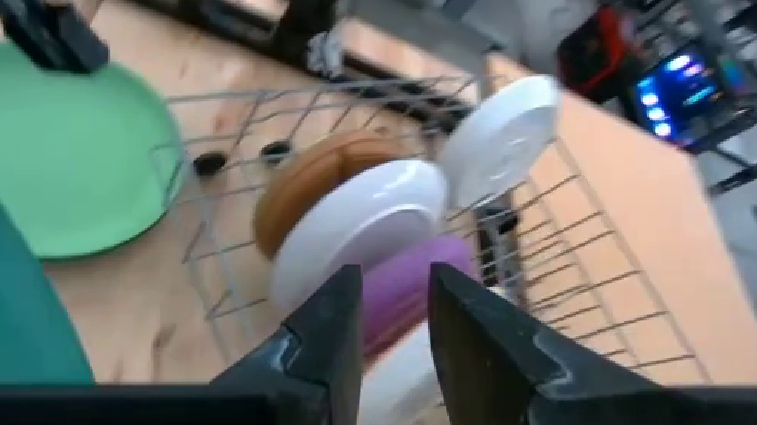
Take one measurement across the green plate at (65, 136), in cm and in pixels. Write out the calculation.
True size ≈ 24.7 cm
Edges: (0, 45), (140, 233)
Size in pixels = √((140 - 0)² + (233 - 45)²) = 234 px
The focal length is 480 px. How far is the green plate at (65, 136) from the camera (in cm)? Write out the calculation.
Distance = focal length × true size / size in pixels = 480 × 24.7 / 234 = 50.7 cm
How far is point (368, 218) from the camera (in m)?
0.417
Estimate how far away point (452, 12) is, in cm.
241.9
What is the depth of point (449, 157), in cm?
57.9
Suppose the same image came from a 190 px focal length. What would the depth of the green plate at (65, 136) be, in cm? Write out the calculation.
Distance = focal length × true size / size in pixels = 190 × 24.7 / 234 = 20.1 cm
